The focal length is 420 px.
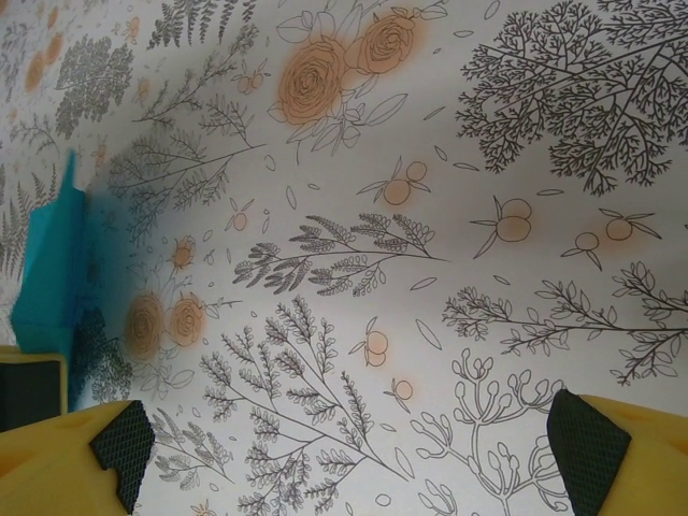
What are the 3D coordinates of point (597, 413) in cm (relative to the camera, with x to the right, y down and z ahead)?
(4.7, 2.9, 7.8)

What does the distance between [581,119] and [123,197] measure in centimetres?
27.4

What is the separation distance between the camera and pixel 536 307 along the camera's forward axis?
134mm

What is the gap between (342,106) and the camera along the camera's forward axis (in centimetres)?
18.9

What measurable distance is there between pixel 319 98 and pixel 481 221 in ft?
0.326

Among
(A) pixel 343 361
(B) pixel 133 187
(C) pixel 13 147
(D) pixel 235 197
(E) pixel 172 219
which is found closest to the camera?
(A) pixel 343 361

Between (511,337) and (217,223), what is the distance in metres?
0.159

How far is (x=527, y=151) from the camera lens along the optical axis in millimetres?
142

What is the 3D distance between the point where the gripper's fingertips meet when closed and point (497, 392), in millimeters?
66

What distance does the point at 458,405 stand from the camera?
14.4cm

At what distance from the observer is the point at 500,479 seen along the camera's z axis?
0.439ft

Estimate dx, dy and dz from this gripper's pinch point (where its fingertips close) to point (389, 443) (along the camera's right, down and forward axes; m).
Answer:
(0.015, 0.034, 0.063)

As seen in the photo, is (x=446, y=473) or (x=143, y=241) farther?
(x=143, y=241)

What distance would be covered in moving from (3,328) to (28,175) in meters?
0.141

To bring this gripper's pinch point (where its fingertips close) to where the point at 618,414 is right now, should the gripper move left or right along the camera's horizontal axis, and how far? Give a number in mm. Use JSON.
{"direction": "right", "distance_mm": 50}

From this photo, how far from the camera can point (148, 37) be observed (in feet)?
0.960

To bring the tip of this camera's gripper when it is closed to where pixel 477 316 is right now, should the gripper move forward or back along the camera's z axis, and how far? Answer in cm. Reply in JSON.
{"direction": "forward", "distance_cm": 5.1}

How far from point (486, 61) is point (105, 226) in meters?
0.266

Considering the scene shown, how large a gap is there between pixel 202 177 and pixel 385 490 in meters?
0.184

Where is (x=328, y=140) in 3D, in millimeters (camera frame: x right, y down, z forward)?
(-9, -53, 191)

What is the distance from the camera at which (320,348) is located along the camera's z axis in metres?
0.179

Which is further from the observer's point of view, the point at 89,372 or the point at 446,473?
the point at 89,372

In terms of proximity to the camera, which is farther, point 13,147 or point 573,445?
point 13,147

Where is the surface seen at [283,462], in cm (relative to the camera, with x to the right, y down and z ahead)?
(-2.8, 9.0, 18.3)

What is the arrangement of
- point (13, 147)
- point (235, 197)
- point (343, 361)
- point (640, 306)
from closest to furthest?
point (640, 306) < point (343, 361) < point (235, 197) < point (13, 147)

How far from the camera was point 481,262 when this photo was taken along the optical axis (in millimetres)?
146

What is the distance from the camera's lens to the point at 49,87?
38.1 cm
